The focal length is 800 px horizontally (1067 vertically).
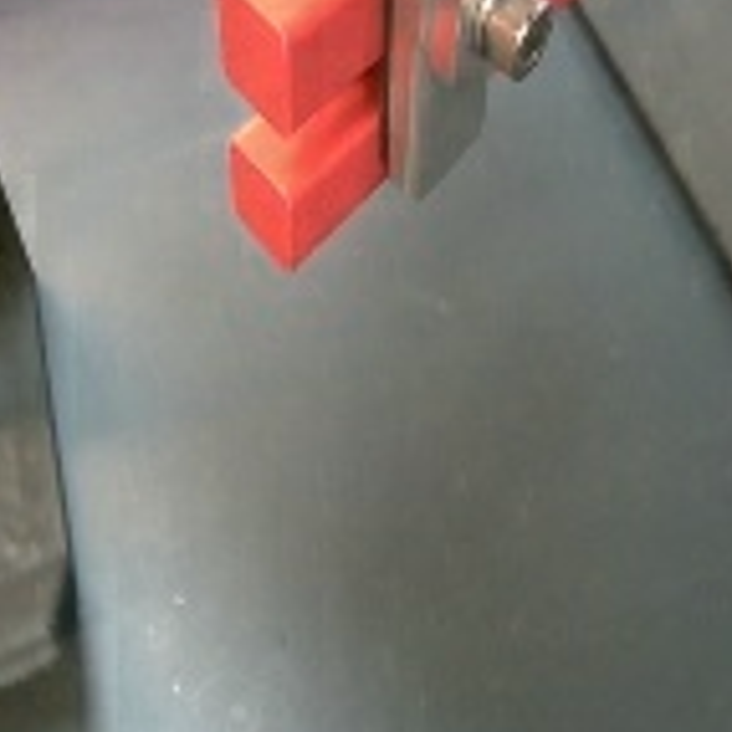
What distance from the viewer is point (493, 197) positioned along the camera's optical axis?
0.875ft

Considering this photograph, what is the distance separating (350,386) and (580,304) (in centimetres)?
7.5

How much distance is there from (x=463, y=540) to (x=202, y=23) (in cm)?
17.8

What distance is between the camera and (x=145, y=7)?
11.80 inches

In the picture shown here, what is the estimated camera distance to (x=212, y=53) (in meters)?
0.290

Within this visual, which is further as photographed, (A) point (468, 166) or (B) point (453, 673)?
(A) point (468, 166)

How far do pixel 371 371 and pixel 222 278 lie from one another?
5.2cm

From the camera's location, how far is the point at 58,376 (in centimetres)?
23.4

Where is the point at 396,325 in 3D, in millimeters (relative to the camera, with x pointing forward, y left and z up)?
(245, -9, 10)

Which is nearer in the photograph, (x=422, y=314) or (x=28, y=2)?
(x=422, y=314)

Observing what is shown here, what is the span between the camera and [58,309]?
0.799 feet

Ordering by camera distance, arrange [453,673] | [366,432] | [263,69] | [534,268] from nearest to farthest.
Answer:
[263,69], [453,673], [366,432], [534,268]

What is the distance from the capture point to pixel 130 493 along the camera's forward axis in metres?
0.221

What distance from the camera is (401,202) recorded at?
264mm

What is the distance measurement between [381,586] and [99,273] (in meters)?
0.115

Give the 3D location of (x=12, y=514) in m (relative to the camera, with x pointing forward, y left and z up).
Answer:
(0.209, 0.092, -0.029)

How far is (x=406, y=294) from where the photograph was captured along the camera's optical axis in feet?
0.818

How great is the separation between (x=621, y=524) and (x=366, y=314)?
86 mm

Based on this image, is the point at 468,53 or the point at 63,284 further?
the point at 63,284

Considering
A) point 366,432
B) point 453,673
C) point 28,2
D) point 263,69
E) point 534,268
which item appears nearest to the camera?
point 263,69

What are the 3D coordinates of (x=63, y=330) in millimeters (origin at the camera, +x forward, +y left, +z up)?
(240, 92, 8)

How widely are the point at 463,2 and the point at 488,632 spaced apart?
0.434 feet

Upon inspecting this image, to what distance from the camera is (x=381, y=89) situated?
0.134 meters
